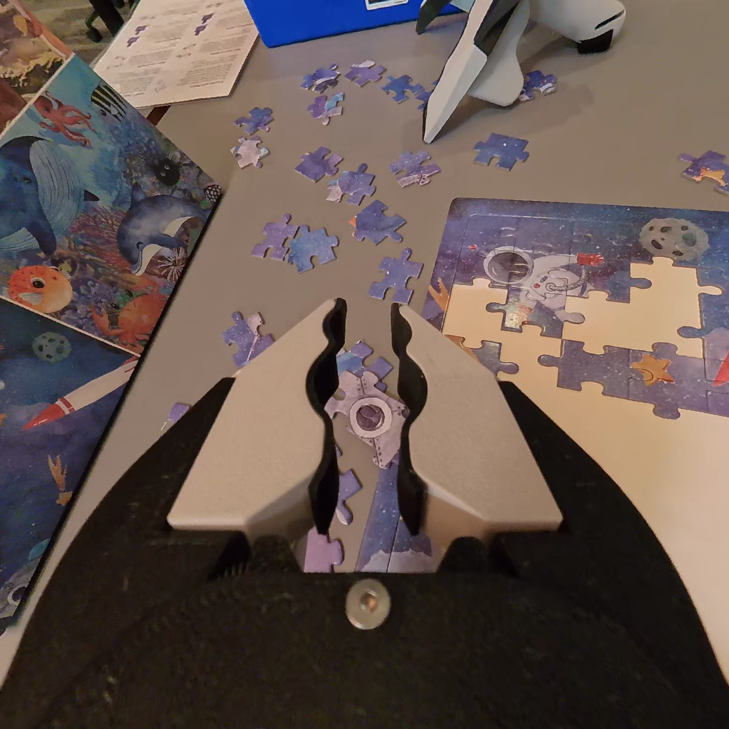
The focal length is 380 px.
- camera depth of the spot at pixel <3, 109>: 0.199 m
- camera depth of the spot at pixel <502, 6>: 0.215 m
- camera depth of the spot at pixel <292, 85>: 0.352 m
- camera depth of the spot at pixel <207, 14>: 0.451 m
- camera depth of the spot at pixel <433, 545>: 0.175 m
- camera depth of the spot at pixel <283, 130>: 0.325 m
